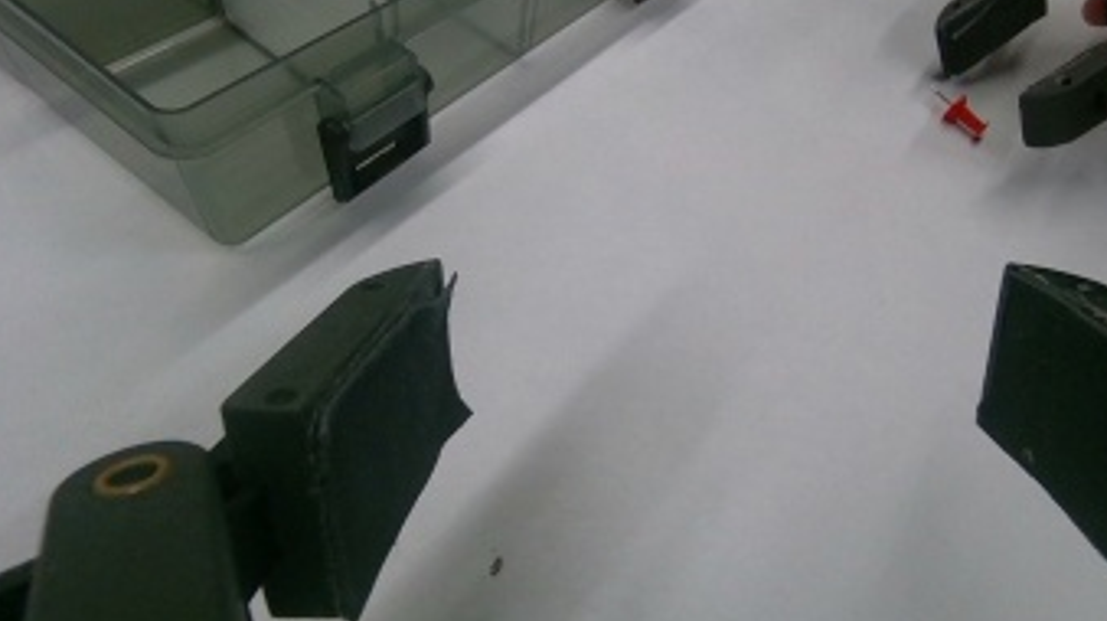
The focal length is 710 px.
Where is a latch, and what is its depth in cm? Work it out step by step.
Pixel: (373, 89)
Edges: (321, 149), (430, 76)
Size in pixels = sqrt((430 - 321)^2 + (149 - 76)^2) = 131 px
True size ≈ 2.8 cm
Depth = focal length * true size / size in pixels = 710 * 2.8 / 131 = 15.2 cm
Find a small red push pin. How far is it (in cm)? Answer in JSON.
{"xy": [961, 116], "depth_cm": 23.0}
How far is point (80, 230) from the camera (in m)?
0.149
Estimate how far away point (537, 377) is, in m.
0.153
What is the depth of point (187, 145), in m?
0.126
